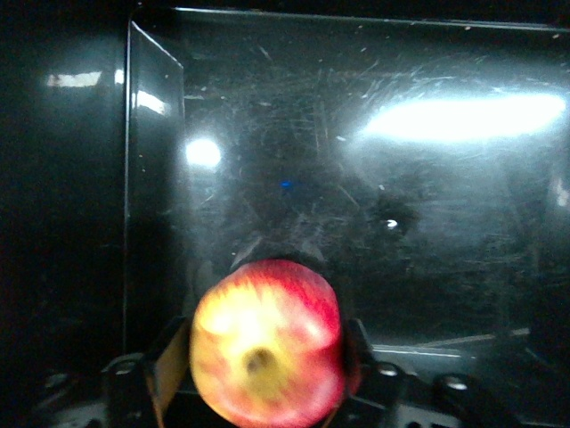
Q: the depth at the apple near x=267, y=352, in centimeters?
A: About 13.5 cm.
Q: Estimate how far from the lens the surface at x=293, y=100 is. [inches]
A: The camera is 7.3 in from the surface at x=293, y=100.
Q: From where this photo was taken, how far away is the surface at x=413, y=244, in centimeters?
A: 19.1 cm, roughly.
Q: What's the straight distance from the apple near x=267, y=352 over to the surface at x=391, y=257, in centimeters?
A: Somewhere around 9.2 cm.
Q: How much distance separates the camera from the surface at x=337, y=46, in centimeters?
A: It's about 18.0 cm away.
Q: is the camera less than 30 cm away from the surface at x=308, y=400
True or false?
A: True
